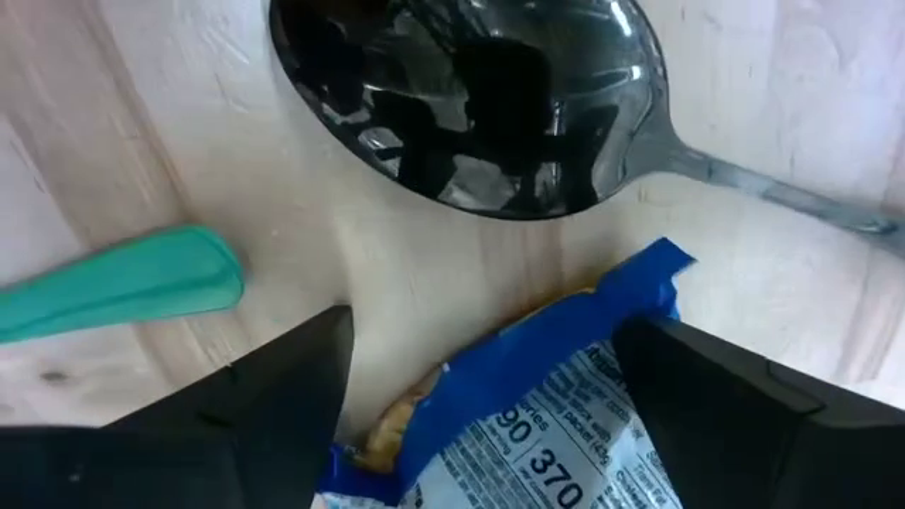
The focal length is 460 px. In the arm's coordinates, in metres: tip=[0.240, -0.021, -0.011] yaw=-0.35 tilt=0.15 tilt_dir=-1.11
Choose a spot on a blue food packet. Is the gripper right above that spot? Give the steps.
Blue food packet: pixel (526, 436)
Going straight down, the gripper lands at: (495, 329)
Gap right in the picture ≈ 0.005 m
Gap up in the picture ≈ -0.015 m
Picture right, in the arm's axes = (cos(yaw), sin(yaw)) = (cos(-0.35), sin(-0.35)) = (0.939, -0.343)
Picture up, in the arm's axes = (-sin(yaw), cos(yaw)) = (0.343, 0.939)
Move = gap right · picture right + gap up · picture up = 0.005 · (0.939, -0.343) + (-0.015) · (0.343, 0.939) = (0.000, -0.016) m
New position = tip + move = (0.240, -0.021) + (0.000, -0.016) = (0.240, -0.037) m
Distance to move = √(0.000² + (-0.016)²) = 0.016 m
Lined up (within 0.02 m)? 0.016 < 0.02, so yes
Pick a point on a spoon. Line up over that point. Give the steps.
Spoon: pixel (495, 98)
Going straight down, the gripper lands at: (495, 329)
Gap right in the picture ≈ -0.004 m
Gap up in the picture ≈ 0.054 m
Picture right, in the arm's axes = (cos(yaw), sin(yaw)) = (cos(-0.35), sin(-0.35)) = (0.939, -0.343)
Picture up, in the arm's axes = (-sin(yaw), cos(yaw)) = (0.343, 0.939)
Move = gap right · picture right + gap up · picture up = -0.004 · (0.939, -0.343) + 0.054 · (0.343, 0.939) = (0.015, 0.052) m
New position = tip + move = (0.240, -0.021) + (0.015, 0.052) = (0.255, 0.031) m
Distance to move = √(0.015² + 0.052²) = 0.054 m
Lined up before the move (within 0.02 m)? 0.054 ≥ 0.02, so no
